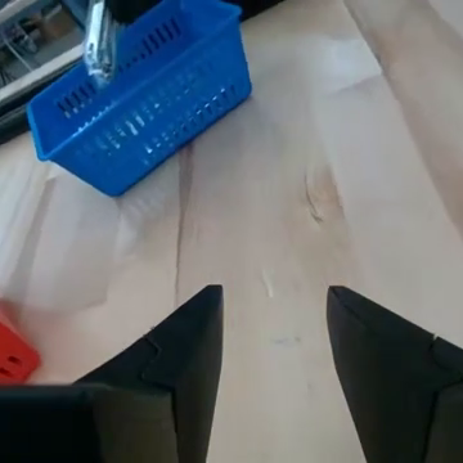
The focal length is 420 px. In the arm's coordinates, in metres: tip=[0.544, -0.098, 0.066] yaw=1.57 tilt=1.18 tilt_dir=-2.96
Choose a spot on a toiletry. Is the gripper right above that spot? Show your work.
Toiletry: pixel (97, 50)
Going straight down, the gripper lands at: (336, 400)
Gap right in the image ≈ -0.088 m
Gap up in the image ≈ 0.186 m
Image right, in the arm's axes = (cos(yaw), sin(yaw)) = (cos(1.57), sin(1.57)) = (0.001, 1.000)
Image up, in the arm's axes = (-sin(yaw), cos(yaw)) = (-1.000, 0.001)
Move = gap right × image right + gap up × image up = -0.088 × (0.001, 1.000) + 0.186 × (-1.000, 0.001) = (-0.186, -0.088) m
New position = tip + move = (0.544, -0.098) + (-0.186, -0.088) = (0.358, -0.186) m
Distance to move = √((-0.186)² + (-0.088)²) = 0.206 m
Lined up (within 0.02 m)? 0.206 ≥ 0.02, so no
